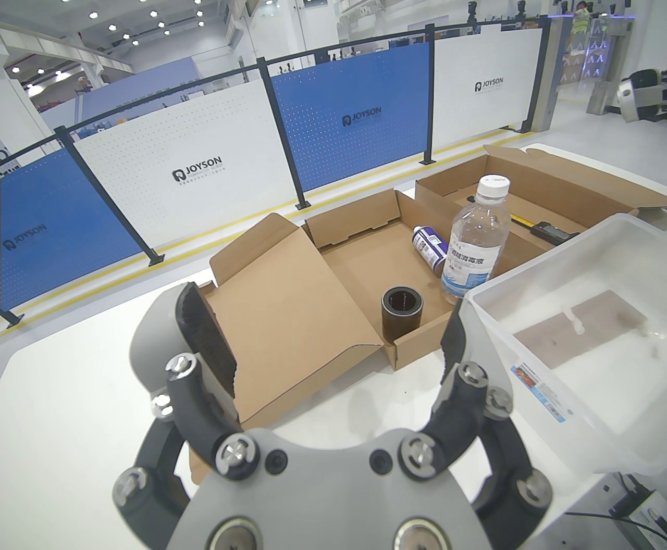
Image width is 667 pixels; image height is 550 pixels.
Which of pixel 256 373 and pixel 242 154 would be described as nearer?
pixel 256 373

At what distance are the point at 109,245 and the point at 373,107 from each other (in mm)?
2656

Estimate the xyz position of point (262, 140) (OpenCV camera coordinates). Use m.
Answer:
(-0.555, -1.229, 2.067)

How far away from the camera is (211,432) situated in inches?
2.59

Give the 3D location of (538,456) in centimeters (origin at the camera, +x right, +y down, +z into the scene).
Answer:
(21.3, 17.2, 23.4)

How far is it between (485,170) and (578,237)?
37.1 cm

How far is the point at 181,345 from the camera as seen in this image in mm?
87

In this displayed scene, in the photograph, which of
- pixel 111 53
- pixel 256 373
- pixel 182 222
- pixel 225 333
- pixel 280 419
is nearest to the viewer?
pixel 280 419

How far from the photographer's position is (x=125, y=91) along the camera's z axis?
2.30 metres

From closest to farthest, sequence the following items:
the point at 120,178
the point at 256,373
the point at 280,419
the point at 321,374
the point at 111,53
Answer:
the point at 321,374
the point at 280,419
the point at 256,373
the point at 120,178
the point at 111,53

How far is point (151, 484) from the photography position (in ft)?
0.20

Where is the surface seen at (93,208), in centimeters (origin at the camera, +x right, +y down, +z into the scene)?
(-190.3, -63.1, 190.4)

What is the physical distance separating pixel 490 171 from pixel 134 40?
4.04 m

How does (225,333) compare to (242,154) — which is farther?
(242,154)

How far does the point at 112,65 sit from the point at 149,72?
629 mm

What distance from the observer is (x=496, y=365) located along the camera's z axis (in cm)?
8.7

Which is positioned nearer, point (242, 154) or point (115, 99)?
point (242, 154)

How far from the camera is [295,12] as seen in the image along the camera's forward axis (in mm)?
2230

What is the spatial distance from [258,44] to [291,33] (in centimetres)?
35.5

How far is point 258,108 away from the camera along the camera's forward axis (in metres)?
1.92

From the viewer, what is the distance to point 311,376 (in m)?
0.25

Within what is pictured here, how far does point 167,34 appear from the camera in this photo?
2516 millimetres

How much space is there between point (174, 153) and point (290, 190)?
994mm
